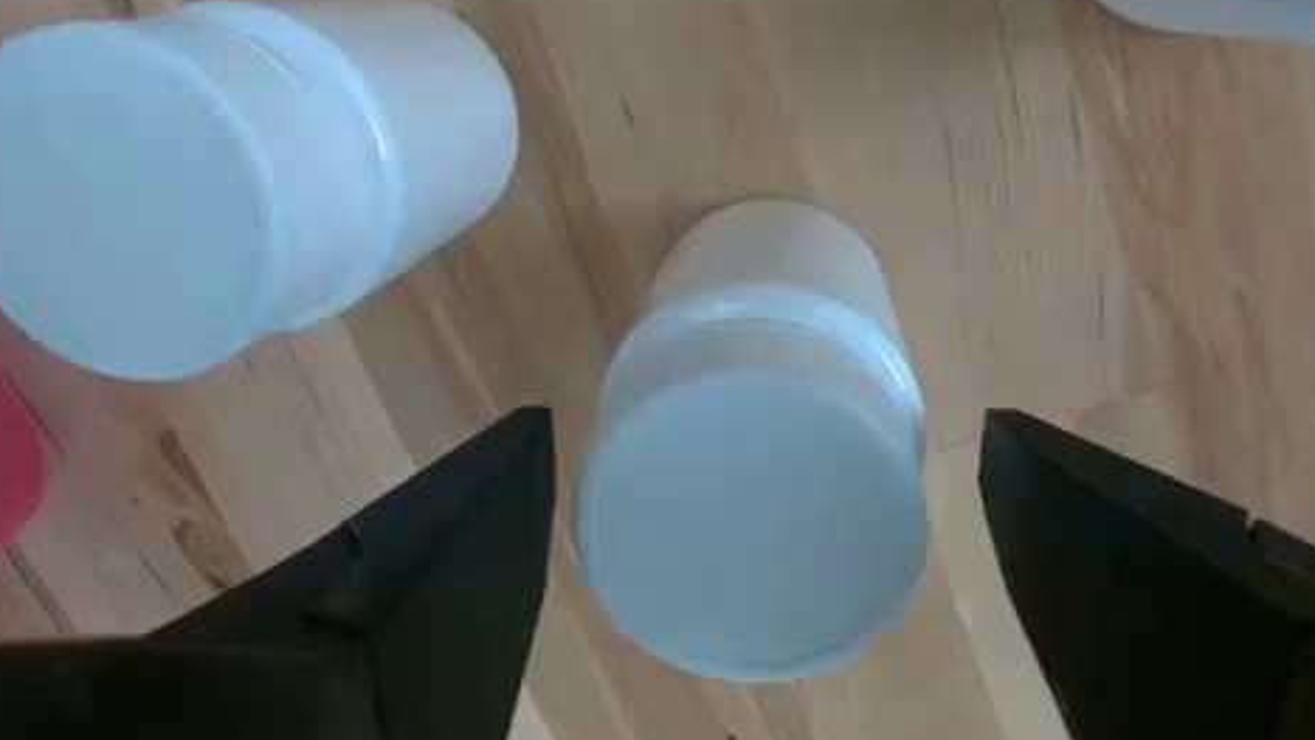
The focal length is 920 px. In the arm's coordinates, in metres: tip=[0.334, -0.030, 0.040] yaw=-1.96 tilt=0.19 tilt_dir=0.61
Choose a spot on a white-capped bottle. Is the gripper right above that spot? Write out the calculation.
White-capped bottle: at (758, 440)
Going straight down, the gripper lands at: (784, 439)
Offset right in the image ≈ -0.002 m
Offset up in the image ≈ 0.009 m
Image right, in the arm's axes = (cos(yaw), sin(yaw)) = (cos(-1.96), sin(-1.96)) = (-0.379, -0.925)
Image up, in the arm's axes = (-sin(yaw), cos(yaw)) = (0.925, -0.379)
Move = offset right · image right + offset up · image up = -0.002 · (-0.379, -0.925) + 0.009 · (0.925, -0.379) = (0.009, -0.002) m
Target = tip + move = (0.334, -0.030) + (0.009, -0.002) = (0.343, -0.032) m
Distance to move = √(0.009² + (-0.002)²) = 0.009 m
Lined up (within 0.02 m)? 0.009 < 0.02, so yes
